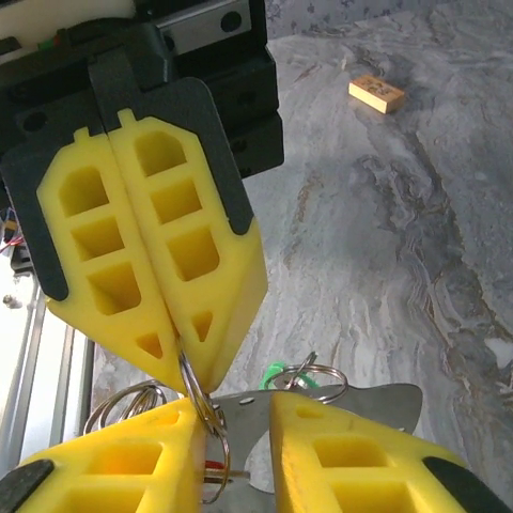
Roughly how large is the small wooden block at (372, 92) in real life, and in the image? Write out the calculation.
Actual size ≈ 6.6 cm
Edge pixels: (350, 81), (400, 106)
Size in pixels = √((400 − 350)² + (106 − 81)²) = 56 px
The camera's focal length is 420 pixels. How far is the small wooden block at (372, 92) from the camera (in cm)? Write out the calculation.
Distance = focal length × actual size ÷ size in pixels = 420 × 6.6 ÷ 56 = 49.5 cm
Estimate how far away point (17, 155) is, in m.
0.096
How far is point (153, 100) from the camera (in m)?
0.096
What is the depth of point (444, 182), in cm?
38.8
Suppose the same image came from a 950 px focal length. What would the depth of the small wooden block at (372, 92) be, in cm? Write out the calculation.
Distance = focal length × actual size ÷ size in pixels = 950 × 6.6 ÷ 56 = 112.0 cm
